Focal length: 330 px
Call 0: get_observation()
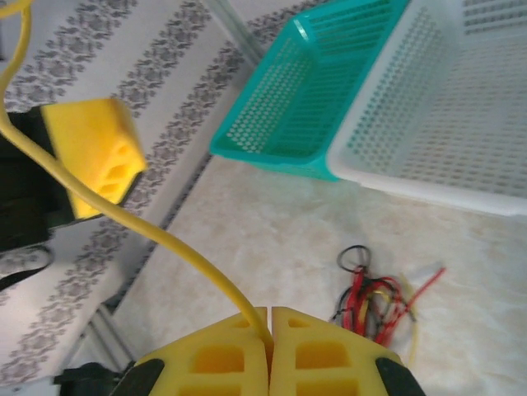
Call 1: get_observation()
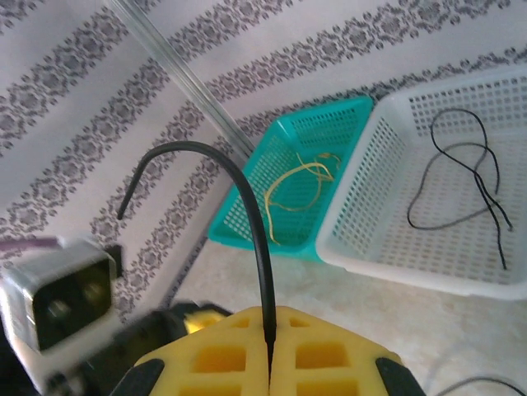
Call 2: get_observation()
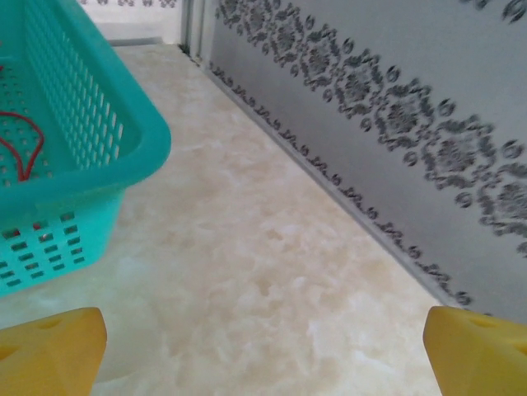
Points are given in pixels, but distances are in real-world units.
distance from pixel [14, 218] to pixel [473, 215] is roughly 31.7 centimeters
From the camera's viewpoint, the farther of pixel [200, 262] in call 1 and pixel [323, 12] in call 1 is pixel [200, 262] in call 1.
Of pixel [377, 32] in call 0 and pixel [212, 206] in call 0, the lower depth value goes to pixel [377, 32] in call 0.
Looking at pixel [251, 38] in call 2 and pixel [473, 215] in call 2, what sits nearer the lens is pixel [473, 215] in call 2.
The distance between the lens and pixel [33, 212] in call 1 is 62.8 centimeters.
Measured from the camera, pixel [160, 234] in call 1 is 82.1 centimeters away.
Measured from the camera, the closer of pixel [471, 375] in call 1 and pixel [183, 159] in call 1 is pixel [471, 375] in call 1.
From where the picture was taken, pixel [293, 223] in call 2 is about 27.7 centimeters away.
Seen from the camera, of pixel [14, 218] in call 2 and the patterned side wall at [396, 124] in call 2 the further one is the patterned side wall at [396, 124] in call 2.
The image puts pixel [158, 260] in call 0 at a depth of 68.6 centimeters.
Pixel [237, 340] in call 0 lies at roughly 7.1 centimeters from the camera.
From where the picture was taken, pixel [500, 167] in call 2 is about 25.4 centimeters away.
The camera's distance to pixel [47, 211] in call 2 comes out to 11.4 centimeters.
